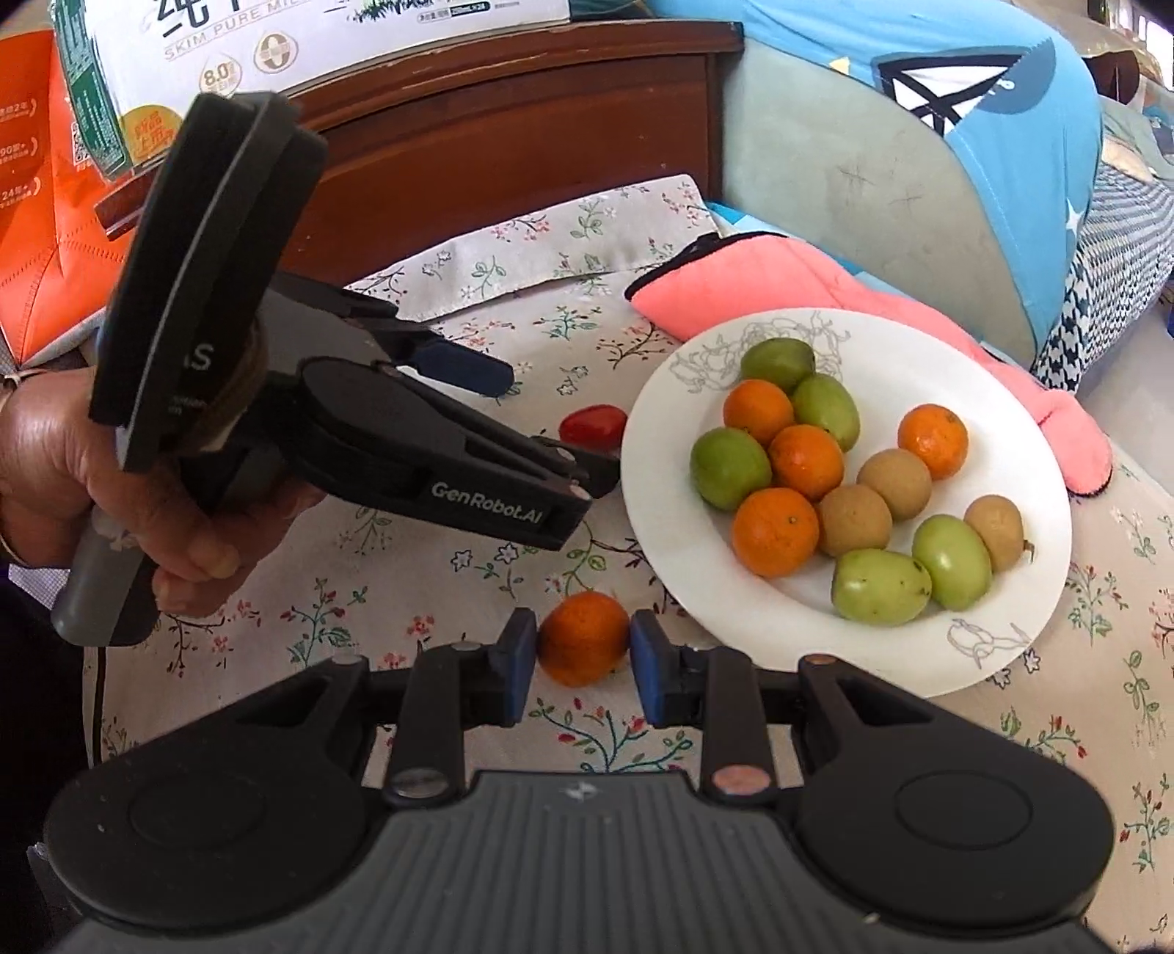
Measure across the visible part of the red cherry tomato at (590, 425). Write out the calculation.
Actual span: about 2.7 cm
Edge pixels: (564, 419), (623, 433)
Apparent span = sqrt((623 - 564)^2 + (433 - 419)^2) = 61 px
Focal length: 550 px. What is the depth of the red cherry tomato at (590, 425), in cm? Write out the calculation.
Distance = focal length * actual span / apparent span = 550 * 2.7 / 61 = 24.3 cm
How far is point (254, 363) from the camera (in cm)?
10.5
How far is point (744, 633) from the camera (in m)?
0.17
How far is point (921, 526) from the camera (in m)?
0.17
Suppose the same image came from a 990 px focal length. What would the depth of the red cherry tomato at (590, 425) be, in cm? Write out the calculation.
Distance = focal length * actual span / apparent span = 990 * 2.7 / 61 = 43.8 cm
